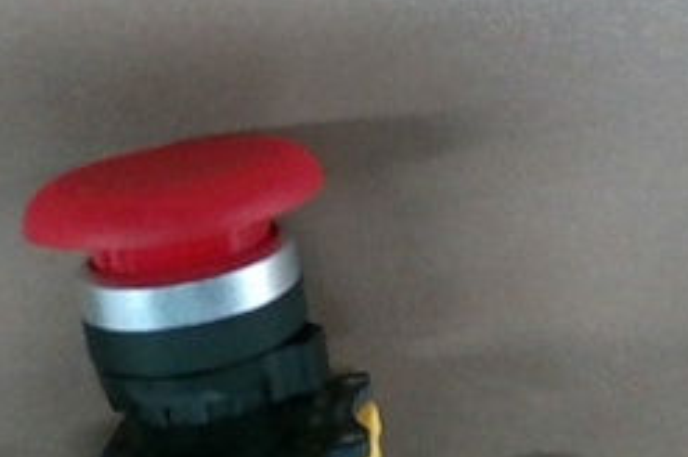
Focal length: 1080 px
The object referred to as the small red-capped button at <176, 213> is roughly 4 cm long.
